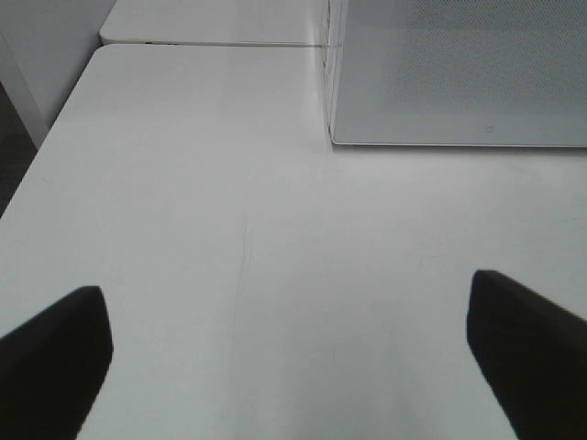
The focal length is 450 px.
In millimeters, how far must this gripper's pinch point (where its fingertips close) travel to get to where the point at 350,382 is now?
273

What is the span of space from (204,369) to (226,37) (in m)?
0.552

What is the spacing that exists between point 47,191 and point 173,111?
0.187 m

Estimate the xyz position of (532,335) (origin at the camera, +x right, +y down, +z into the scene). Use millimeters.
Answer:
(50, 28, 94)

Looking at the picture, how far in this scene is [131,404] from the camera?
0.354 metres

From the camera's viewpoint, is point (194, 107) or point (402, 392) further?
point (194, 107)

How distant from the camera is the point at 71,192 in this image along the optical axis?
509 millimetres

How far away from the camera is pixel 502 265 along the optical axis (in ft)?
1.441

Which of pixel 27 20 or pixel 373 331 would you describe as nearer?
pixel 373 331

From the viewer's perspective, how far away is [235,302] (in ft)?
1.357

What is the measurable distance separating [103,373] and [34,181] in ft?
1.564

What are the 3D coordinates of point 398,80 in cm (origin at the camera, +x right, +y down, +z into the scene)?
(11.1, -12.5, 47.3)

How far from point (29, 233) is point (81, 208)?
5.4cm

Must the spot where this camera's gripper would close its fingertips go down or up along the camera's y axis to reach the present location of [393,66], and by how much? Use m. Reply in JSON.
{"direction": "up", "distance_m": 0.168}

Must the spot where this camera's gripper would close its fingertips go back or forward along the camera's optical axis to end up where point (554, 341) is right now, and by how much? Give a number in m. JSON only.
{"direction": "back", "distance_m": 0.034}

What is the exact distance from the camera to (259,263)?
442 millimetres

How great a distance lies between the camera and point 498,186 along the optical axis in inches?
20.10

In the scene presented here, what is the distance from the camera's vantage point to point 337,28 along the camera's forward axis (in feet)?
1.500

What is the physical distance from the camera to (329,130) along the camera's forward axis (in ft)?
1.856

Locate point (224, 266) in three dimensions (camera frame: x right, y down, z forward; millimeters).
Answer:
(-66, 65, 440)

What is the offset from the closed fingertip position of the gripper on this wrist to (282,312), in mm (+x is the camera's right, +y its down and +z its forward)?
(-9, 69, 286)

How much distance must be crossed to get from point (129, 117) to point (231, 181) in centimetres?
18.8

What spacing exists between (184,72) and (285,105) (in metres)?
0.171

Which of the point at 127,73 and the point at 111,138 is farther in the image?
the point at 127,73

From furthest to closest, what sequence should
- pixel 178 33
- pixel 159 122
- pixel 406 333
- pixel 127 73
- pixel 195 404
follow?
pixel 178 33 > pixel 127 73 > pixel 159 122 > pixel 406 333 > pixel 195 404

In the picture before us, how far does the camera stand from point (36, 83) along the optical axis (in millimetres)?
584

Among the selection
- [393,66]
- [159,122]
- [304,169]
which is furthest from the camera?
[159,122]
